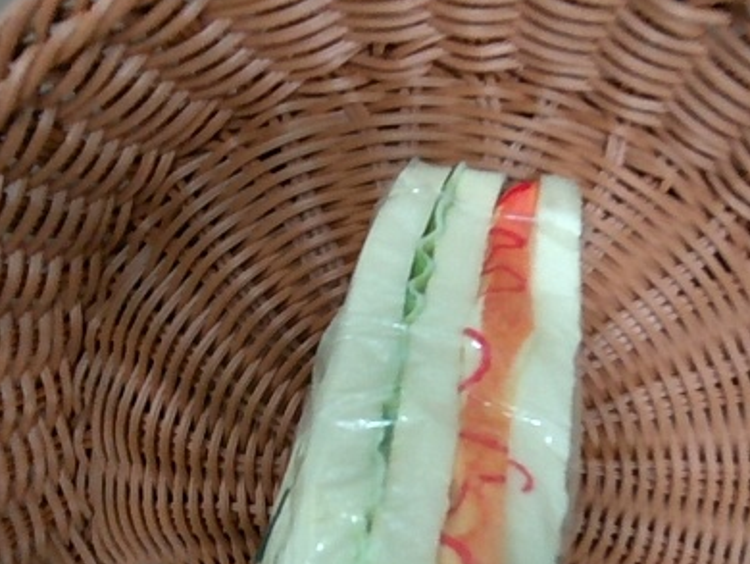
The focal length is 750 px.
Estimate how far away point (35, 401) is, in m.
0.210
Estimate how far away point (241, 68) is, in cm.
18.3
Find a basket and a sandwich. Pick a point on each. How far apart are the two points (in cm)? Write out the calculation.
Basket: at (56, 303), depth ≈ 20.7 cm
Sandwich: at (431, 514), depth ≈ 13.1 cm
Difference in the image plane ≈ 11.2 cm
Depth difference = 20.7 − 13.1 = 7.6 cm
Straight-line distance = √(difference in the image plane² + depth difference²) = √(11.2² + 7.6²) = 13.5 cm
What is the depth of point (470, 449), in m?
0.139
